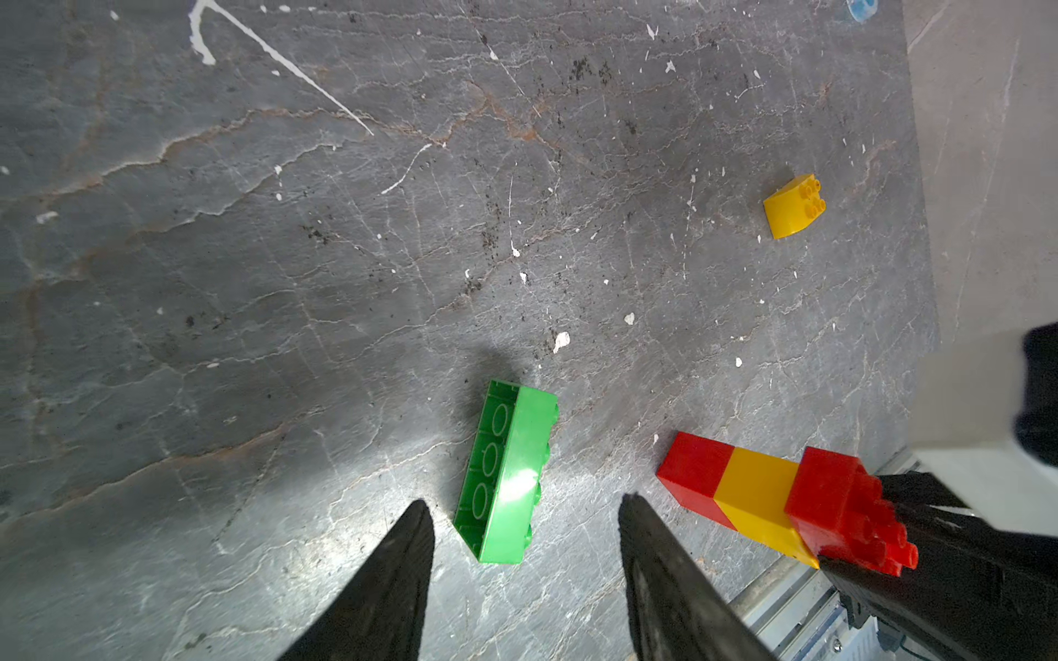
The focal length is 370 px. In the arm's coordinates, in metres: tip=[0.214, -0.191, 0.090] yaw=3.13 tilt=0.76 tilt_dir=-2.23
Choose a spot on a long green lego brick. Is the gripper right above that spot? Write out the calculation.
Long green lego brick: at (508, 475)
Where the gripper would land: (440, 457)
Offset right in the picture ≈ 0.018 m
Offset up in the picture ≈ -0.003 m
Picture right, in the arm's axes = (cos(yaw), sin(yaw)) = (cos(3.13), sin(3.13)) = (-1.000, 0.012)
Picture up, in the arm's axes = (-sin(yaw), cos(yaw)) = (-0.012, -1.000)
Move = offset right × picture right + offset up × picture up = 0.018 × (-1.000, 0.012) + (-0.003) × (-0.012, -1.000) = (-0.018, 0.003) m
Goal = tip + move = (0.214, -0.191) + (-0.018, 0.003) = (0.196, -0.188) m
Distance to move = √((-0.018)² + 0.003²) = 0.018 m
Lined up (within 0.02 m)? 0.018 < 0.02, so yes
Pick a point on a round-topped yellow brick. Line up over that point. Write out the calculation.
Round-topped yellow brick: at (792, 207)
Where the gripper would land: (440, 457)
Offset right in the picture ≈ 0.270 m
Offset up in the picture ≈ 0.150 m
Picture right, in the arm's axes = (cos(yaw), sin(yaw)) = (cos(3.13), sin(3.13)) = (-1.000, 0.012)
Picture up, in the arm's axes = (-sin(yaw), cos(yaw)) = (-0.012, -1.000)
Move = offset right × picture right + offset up × picture up = 0.270 × (-1.000, 0.012) + 0.150 × (-0.012, -1.000) = (-0.272, -0.147) m
Goal = tip + move = (0.214, -0.191) + (-0.272, -0.147) = (-0.058, -0.338) m
Distance to move = √((-0.272)² + (-0.147)²) = 0.309 m
Already lined up (within 0.02 m)? 0.309 ≥ 0.02, so no
